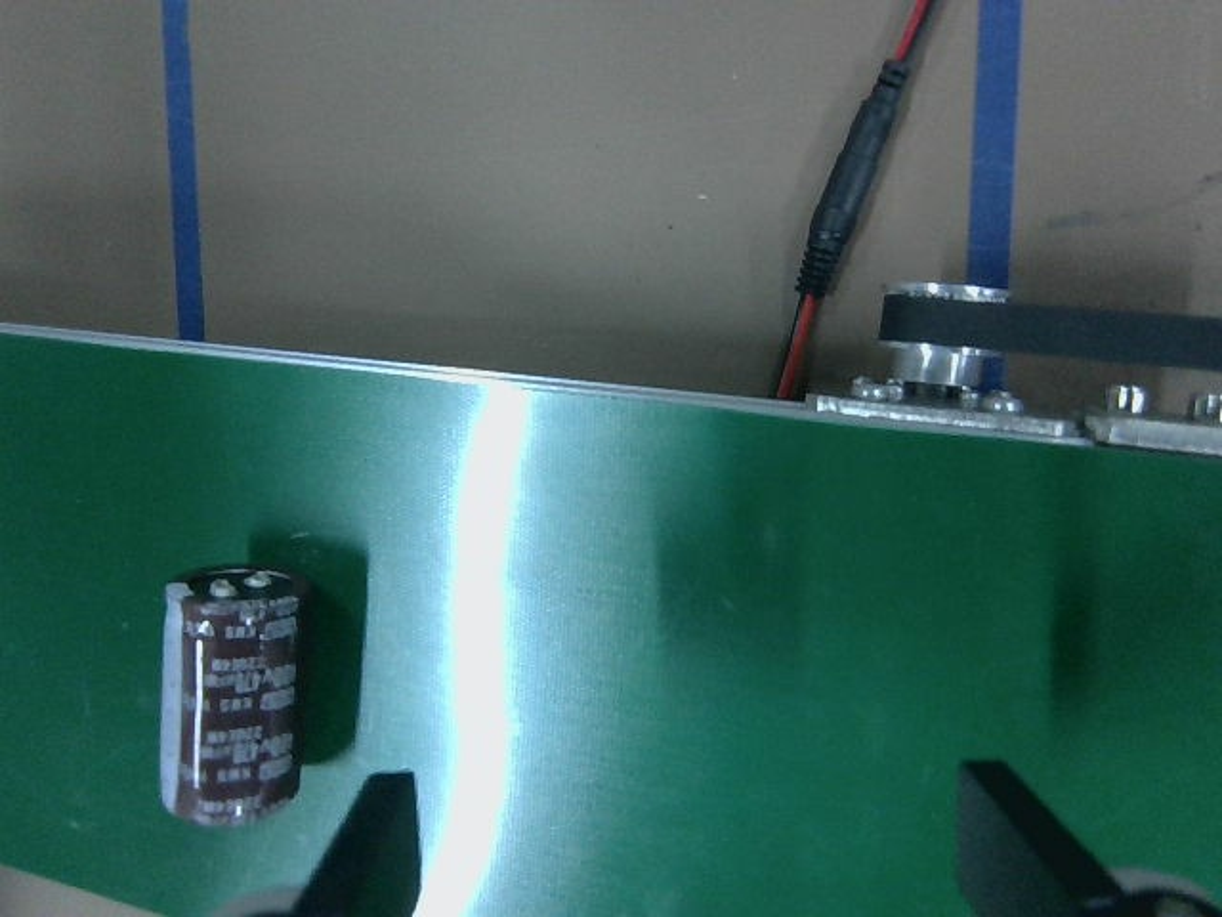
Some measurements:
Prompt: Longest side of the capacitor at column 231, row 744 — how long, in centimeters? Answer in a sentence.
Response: Lengthwise, the capacitor at column 231, row 744 comes in at around 5.8 cm.

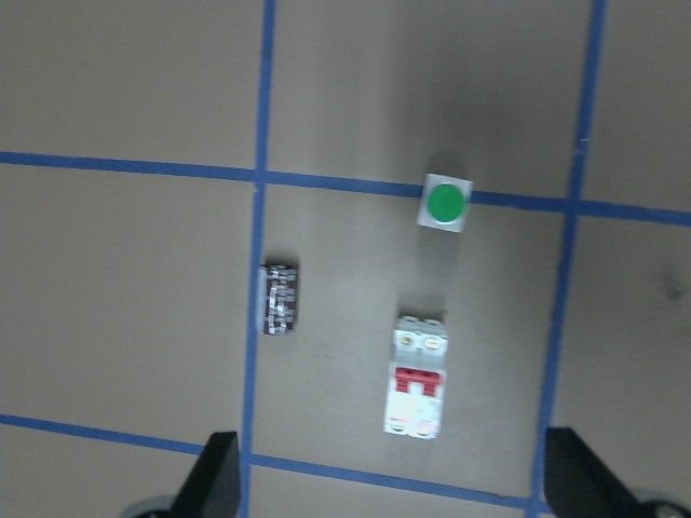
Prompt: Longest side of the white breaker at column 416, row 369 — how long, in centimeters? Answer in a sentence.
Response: Lengthwise, the white breaker at column 416, row 369 comes in at around 8.3 cm.

